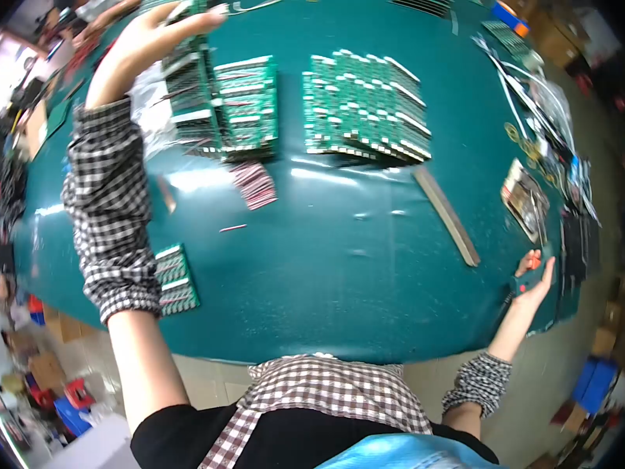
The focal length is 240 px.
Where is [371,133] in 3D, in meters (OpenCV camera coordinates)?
(0.091, -0.155, 0.336)

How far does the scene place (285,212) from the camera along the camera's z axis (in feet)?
1.33

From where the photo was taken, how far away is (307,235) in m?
0.40

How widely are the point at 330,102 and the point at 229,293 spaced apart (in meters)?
0.37

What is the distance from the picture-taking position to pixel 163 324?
39.4 cm

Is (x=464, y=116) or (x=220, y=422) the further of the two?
(x=464, y=116)

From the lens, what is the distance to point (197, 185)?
0.41 metres

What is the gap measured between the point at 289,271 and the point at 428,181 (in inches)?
11.28

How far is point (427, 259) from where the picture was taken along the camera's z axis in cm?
38.4

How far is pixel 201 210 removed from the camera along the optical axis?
411mm

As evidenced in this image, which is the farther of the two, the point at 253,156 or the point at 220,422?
the point at 253,156

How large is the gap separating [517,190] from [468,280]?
23.0 centimetres

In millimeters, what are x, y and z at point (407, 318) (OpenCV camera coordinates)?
(169, 148, 383)

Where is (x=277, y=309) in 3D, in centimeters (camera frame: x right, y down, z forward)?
(-6.1, 13.1, 40.0)

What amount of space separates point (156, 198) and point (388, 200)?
17.82 inches

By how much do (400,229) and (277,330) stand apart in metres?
0.28

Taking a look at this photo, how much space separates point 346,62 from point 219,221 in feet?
1.21

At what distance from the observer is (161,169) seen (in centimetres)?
42.0

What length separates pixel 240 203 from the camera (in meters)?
0.41

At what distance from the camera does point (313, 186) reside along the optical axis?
40.2 centimetres
